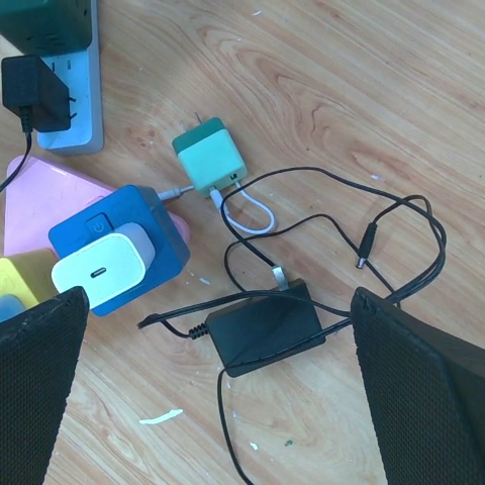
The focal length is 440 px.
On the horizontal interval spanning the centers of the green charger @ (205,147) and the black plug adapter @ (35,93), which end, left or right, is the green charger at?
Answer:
right
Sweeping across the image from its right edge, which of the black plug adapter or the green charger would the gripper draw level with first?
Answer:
the green charger
